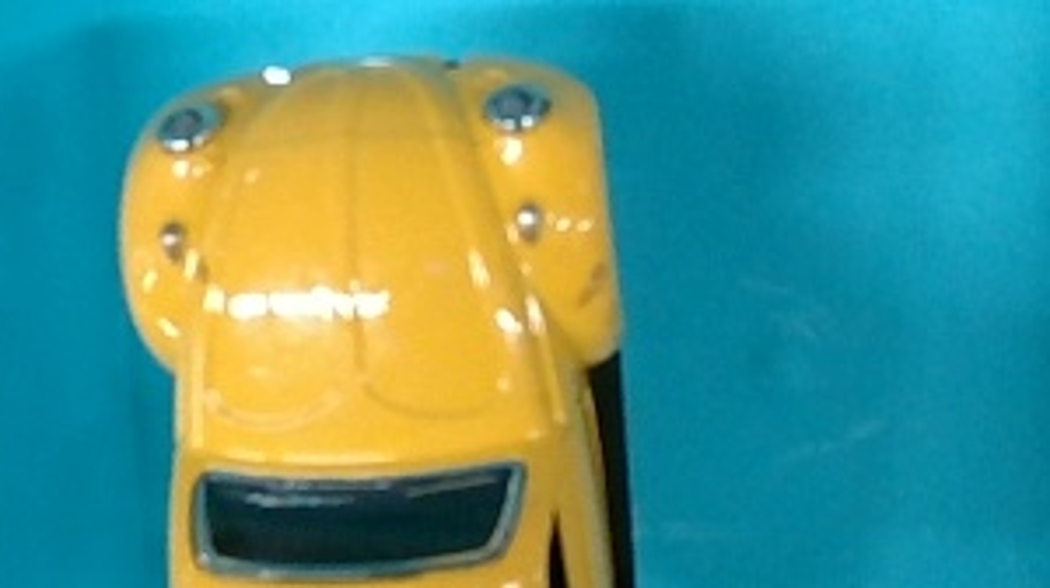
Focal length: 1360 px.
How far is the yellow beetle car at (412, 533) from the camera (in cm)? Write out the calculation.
Actual size ~ 4.2 cm
Edge pixels: (174, 561), (609, 511)
Apparent size = sqrt((609 - 174)**2 + (561 - 511)**2) = 438 px
Depth = focal length * actual size / apparent size = 1360 * 4.2 / 438 = 13.0 cm
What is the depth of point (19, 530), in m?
0.198
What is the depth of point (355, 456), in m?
0.124
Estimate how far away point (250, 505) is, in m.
0.123
